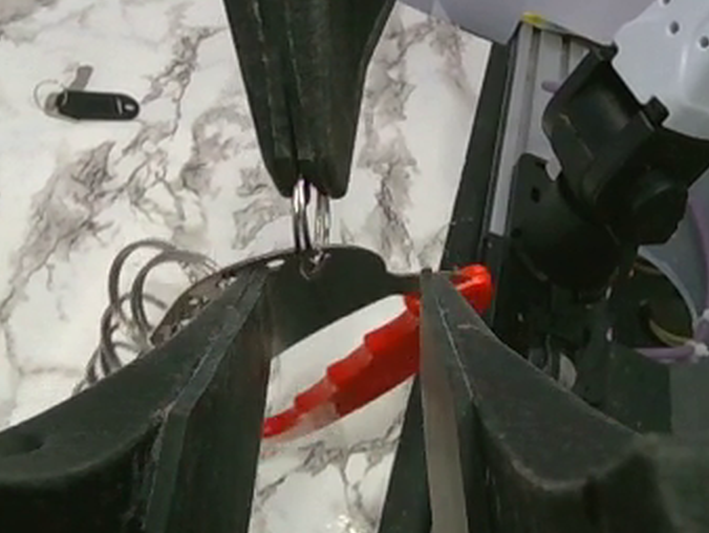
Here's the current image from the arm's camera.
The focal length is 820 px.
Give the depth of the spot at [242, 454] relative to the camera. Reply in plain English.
It's about 4.7 inches away.
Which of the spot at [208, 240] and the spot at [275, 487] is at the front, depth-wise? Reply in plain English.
The spot at [275, 487] is the nearer one.
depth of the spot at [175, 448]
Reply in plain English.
Approximately 3.2 inches.
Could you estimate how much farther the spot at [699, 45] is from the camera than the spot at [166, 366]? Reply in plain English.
The spot at [699, 45] is 10.8 inches farther back.
